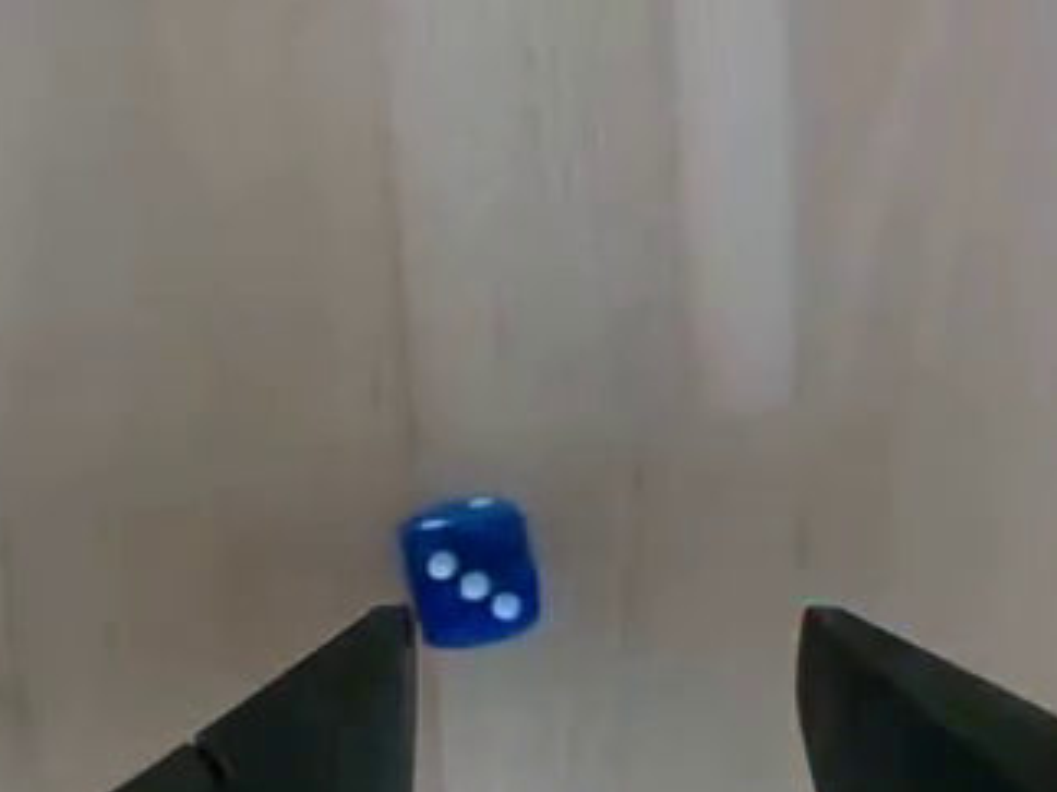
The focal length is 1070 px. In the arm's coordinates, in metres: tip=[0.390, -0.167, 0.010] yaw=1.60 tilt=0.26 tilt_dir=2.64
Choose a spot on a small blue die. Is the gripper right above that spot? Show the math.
Small blue die: pixel (466, 574)
Going straight down, the gripper lands at: (586, 605)
Offset right in the picture ≈ -0.016 m
Offset up in the picture ≈ 0.006 m
Picture right, in the arm's axes = (cos(yaw), sin(yaw)) = (cos(1.60), sin(1.60)) = (-0.029, 1.000)
Picture up, in the arm's axes = (-sin(yaw), cos(yaw)) = (-1.000, -0.029)
Move = offset right × picture right + offset up × picture up = -0.016 × (-0.029, 1.000) + 0.006 × (-1.000, -0.029) = (-0.006, -0.016) m
Goal = tip + move = (0.390, -0.167) + (-0.006, -0.016) = (0.384, -0.183) m
Length of the move = √((-0.006)² + (-0.016)²) = 0.017 m
Lined up (within 0.02 m)? 0.017 < 0.02, so yes
